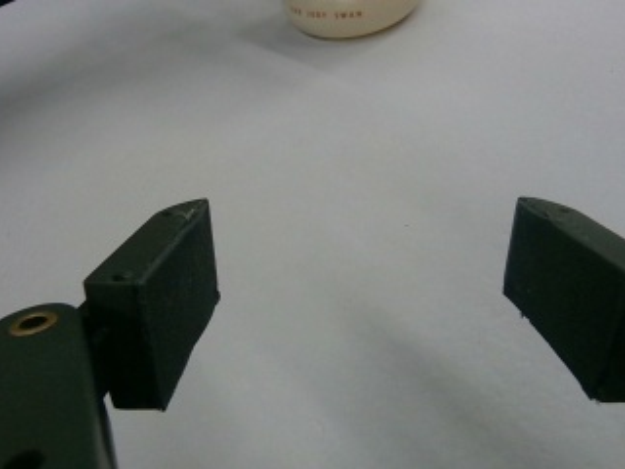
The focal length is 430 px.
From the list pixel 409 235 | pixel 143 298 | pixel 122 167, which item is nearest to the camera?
pixel 143 298

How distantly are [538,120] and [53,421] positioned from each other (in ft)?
0.74

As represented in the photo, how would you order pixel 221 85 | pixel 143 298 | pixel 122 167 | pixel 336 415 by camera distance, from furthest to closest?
pixel 221 85
pixel 122 167
pixel 336 415
pixel 143 298

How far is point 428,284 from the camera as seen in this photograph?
163 millimetres

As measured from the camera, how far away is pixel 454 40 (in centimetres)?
26.8

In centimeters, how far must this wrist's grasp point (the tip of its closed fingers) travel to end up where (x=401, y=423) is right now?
6.0

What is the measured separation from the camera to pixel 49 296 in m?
0.20

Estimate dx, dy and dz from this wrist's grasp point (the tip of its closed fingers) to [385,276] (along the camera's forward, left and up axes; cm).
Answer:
(5.7, -1.6, -1.0)

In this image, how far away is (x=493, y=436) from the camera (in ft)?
0.41

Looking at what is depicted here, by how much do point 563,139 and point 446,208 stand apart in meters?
0.07

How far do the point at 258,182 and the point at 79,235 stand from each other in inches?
3.73

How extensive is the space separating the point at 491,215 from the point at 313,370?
0.10 metres

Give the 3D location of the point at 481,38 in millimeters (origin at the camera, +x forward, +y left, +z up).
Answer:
(263, -107, 124)

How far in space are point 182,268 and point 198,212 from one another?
0.02 metres

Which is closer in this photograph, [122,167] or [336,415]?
[336,415]

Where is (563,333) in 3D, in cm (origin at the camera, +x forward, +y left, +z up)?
(8.2, -5.0, -2.0)

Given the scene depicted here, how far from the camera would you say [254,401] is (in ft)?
0.49

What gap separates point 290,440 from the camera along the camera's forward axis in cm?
13.8

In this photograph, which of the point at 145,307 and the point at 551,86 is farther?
the point at 551,86

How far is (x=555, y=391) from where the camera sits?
12.9 cm

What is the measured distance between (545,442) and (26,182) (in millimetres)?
288

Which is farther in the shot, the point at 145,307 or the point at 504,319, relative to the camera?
the point at 504,319

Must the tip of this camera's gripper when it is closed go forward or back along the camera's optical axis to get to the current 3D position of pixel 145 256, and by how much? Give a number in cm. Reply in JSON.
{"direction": "back", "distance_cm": 3.4}

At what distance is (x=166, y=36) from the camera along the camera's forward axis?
34.8cm

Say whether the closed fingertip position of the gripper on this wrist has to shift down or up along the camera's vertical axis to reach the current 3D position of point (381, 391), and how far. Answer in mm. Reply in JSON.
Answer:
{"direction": "down", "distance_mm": 46}

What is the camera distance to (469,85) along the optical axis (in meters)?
0.23

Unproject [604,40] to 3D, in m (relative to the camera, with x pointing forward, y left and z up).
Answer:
(0.237, -0.170, 0.113)
